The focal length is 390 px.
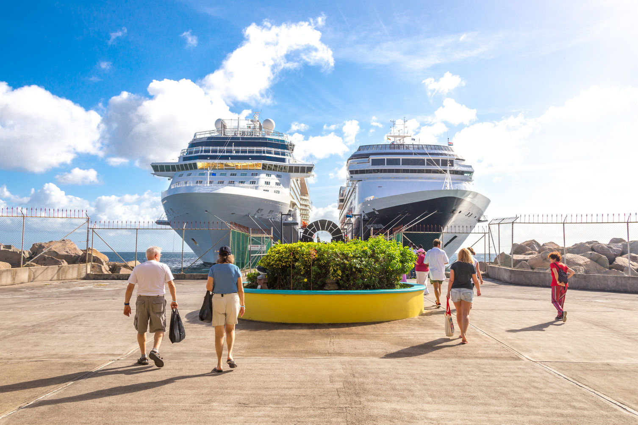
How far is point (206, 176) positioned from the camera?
1298 inches

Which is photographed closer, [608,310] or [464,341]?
[464,341]

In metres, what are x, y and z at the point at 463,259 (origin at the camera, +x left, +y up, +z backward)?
(-2.21, -0.72, -5.98)

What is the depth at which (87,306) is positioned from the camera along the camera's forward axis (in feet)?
30.7

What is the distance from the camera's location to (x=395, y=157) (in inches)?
1395

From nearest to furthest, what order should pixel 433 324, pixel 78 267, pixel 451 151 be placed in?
pixel 433 324, pixel 78 267, pixel 451 151

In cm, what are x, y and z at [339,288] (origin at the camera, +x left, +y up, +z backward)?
(-39, -146, -752)

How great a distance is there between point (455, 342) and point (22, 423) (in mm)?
5133

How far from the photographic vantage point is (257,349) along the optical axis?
5.38m

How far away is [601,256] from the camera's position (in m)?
18.6

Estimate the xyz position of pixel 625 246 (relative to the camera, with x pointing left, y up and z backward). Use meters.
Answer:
(-18.81, -2.06, -23.98)

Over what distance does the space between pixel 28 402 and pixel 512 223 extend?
51.2 ft

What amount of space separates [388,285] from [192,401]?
5.05m

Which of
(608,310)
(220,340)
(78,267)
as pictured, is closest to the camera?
(220,340)

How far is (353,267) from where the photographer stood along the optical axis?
7453 millimetres

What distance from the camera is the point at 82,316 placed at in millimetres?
7957

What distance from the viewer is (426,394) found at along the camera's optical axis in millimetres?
3705

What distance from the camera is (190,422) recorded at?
3115 mm

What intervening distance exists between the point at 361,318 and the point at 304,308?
3.45ft

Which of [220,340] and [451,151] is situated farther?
[451,151]

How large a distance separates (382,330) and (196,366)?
3.18m

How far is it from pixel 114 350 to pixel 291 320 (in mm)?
2917

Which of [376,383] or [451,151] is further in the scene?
[451,151]
